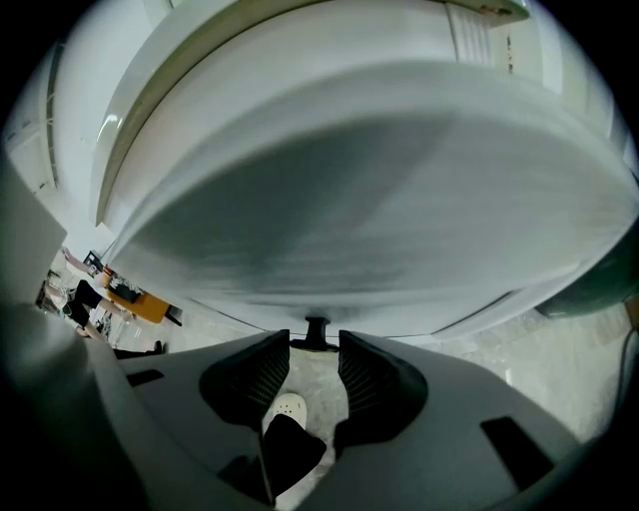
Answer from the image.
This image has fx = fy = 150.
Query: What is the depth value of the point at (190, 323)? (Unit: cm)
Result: 77.6 centimetres
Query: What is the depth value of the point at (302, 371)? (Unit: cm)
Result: 49.8 centimetres
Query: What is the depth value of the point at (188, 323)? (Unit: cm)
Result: 78.0 centimetres
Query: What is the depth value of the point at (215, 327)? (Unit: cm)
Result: 70.7 centimetres
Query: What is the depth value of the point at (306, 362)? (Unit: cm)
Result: 51.6 centimetres
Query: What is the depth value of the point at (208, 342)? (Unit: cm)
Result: 66.3 centimetres
